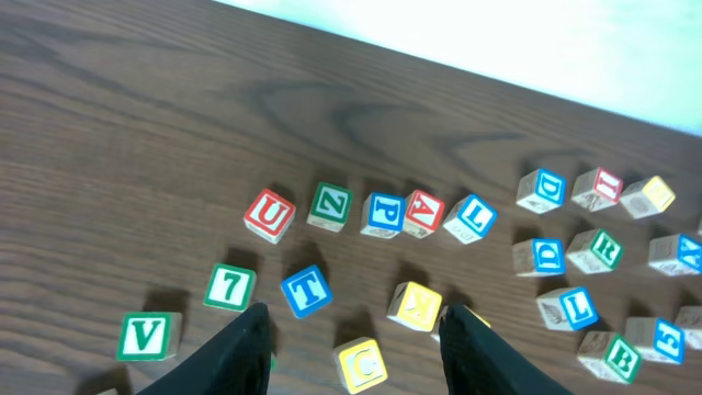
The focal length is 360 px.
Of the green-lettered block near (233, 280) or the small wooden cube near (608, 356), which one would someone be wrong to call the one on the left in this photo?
The small wooden cube
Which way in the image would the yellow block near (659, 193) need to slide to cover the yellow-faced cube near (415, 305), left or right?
Left
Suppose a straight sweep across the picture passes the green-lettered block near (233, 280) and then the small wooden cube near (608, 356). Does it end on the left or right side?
Right
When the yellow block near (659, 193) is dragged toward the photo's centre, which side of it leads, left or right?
Left
